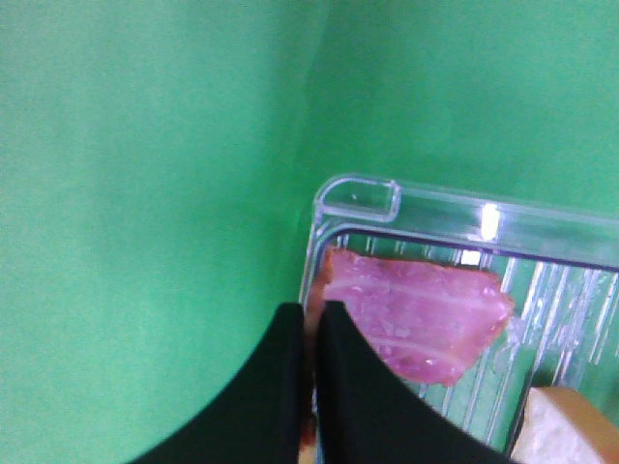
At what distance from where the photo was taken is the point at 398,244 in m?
0.177

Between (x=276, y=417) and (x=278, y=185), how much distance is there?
4.26 inches

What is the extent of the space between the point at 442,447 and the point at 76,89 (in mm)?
150

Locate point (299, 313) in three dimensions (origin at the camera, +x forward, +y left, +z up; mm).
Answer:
(110, 2, -24)

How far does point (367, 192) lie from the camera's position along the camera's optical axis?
17.4cm

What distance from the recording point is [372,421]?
69 mm

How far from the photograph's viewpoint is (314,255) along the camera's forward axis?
177 millimetres

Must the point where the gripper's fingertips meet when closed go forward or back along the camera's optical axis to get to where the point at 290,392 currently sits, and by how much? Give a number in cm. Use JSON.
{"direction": "back", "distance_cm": 4.1}

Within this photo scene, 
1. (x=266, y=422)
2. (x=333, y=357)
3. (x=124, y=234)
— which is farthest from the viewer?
(x=124, y=234)

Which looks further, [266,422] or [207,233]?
[207,233]

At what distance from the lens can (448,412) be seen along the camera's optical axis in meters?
0.198

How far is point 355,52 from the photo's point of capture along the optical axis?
16.3 cm

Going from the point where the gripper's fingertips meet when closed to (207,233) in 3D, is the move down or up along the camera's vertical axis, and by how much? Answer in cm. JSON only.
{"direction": "up", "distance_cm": 2.4}

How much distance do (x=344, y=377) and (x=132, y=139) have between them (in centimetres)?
11.6

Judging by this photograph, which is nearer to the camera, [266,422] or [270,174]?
[266,422]

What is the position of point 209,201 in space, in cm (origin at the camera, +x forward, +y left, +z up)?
(17.0, 3.5, 0.3)

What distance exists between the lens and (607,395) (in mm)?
203

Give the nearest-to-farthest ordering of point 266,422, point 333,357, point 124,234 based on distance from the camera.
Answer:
point 266,422, point 333,357, point 124,234

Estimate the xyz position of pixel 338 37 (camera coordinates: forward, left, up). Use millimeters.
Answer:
(161, -11, 58)

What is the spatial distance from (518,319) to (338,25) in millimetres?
131

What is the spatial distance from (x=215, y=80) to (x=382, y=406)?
0.398 ft

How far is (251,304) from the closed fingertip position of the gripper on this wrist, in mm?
64

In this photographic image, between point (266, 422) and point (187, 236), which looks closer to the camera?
point (266, 422)

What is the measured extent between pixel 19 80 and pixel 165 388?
0.395 feet

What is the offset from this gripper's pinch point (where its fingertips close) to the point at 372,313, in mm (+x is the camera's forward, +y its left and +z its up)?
(58, -24, -7)

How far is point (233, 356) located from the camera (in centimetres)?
18.5

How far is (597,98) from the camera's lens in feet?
0.568
